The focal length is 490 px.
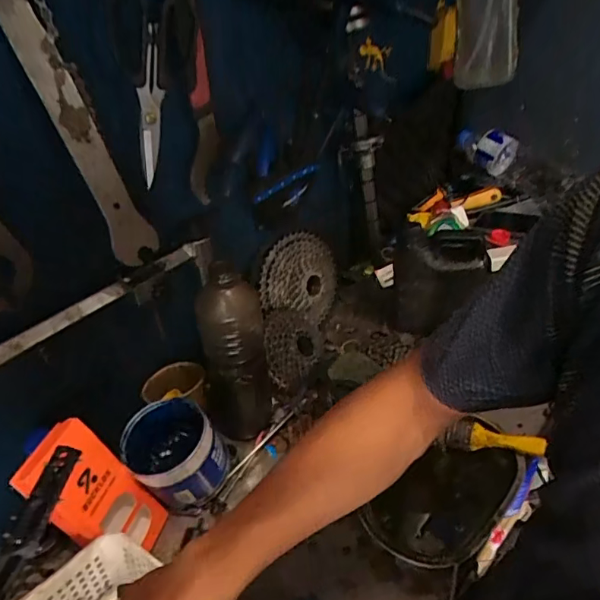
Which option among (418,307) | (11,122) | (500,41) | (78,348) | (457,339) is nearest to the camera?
(457,339)

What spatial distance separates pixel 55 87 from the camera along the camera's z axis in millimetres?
426

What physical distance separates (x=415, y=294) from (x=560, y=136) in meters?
0.493

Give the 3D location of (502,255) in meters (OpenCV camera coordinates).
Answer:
(0.326, -0.072, 0.787)

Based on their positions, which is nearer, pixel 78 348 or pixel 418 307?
pixel 78 348

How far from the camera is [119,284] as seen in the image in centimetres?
53.7

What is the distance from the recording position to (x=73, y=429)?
50.0 cm

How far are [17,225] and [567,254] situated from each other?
45.9 cm

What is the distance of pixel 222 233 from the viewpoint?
67.7 centimetres

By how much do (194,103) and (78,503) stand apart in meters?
0.438

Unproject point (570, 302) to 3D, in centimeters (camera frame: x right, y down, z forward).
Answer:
(15.3, 0.2, 27.6)

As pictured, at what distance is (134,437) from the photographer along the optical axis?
0.594m

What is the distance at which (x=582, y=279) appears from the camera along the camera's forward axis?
0.871 ft

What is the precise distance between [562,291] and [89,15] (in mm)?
416

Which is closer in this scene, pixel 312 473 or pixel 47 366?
pixel 312 473

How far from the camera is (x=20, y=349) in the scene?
477 mm

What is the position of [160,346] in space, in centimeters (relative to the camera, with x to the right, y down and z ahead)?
(-16.9, 5.7, 59.2)

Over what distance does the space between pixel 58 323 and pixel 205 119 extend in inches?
10.92

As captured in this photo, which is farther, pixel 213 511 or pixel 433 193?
pixel 433 193

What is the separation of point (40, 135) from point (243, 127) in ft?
0.768

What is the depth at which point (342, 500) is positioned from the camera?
0.406m

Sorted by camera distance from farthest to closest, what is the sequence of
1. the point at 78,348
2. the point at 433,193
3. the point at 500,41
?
the point at 433,193 > the point at 78,348 > the point at 500,41

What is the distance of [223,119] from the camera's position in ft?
1.913
